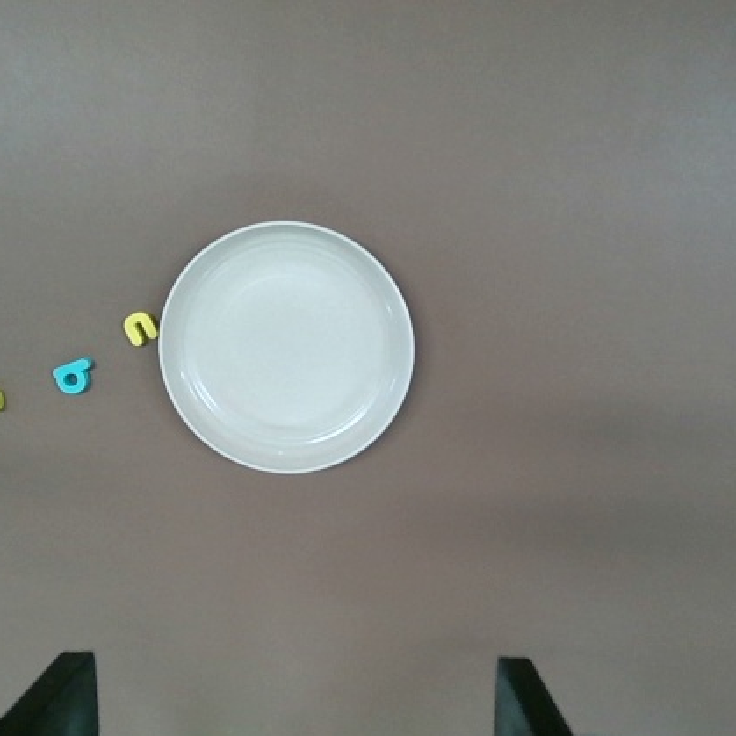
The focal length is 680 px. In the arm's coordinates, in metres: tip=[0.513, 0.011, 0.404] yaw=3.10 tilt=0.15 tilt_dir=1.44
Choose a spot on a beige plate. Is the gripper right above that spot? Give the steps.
Beige plate: pixel (287, 346)
Where the gripper would land: (334, 369)
Offset right in the image: about -0.039 m
Offset up in the image: about 0.018 m
Image right, in the arm's axes = (cos(yaw), sin(yaw)) = (cos(3.10), sin(3.10)) = (-0.999, 0.042)
Image up, in the arm's axes = (-sin(yaw), cos(yaw)) = (-0.042, -0.999)
Move = offset right * image right + offset up * image up = -0.039 * (-0.999, 0.042) + 0.018 * (-0.042, -0.999) = (0.038, -0.020) m
New position = tip + move = (0.513, 0.011) + (0.038, -0.020) = (0.551, -0.009) m
Length of the move = sqrt(0.038^2 + (-0.020)^2) = 0.043 m
Lined up (within 0.02 m)? 0.043 >= 0.02, so no
